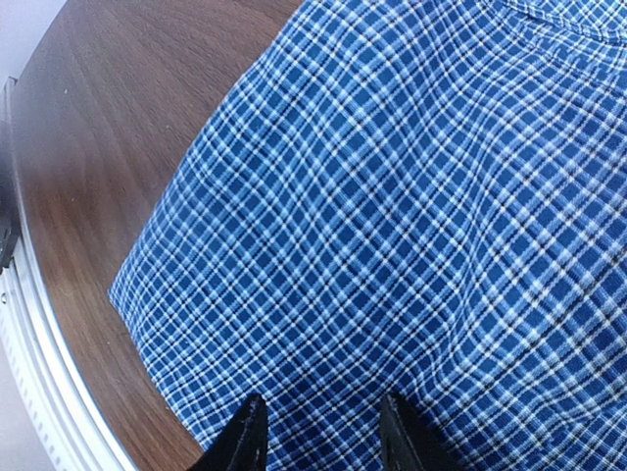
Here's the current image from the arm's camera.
Let me know how far beyond the spot at column 174, row 158 the spot at column 75, row 236 sits along the viewing direction. Give it in millimetres. Just the number.
26
Give me the range from the camera to the spot at column 527, row 68. Give it in millimetres. Just the number.
79
Along the viewing direction, how far away is the spot at column 409, row 172 in millimetres? Just the number.
89
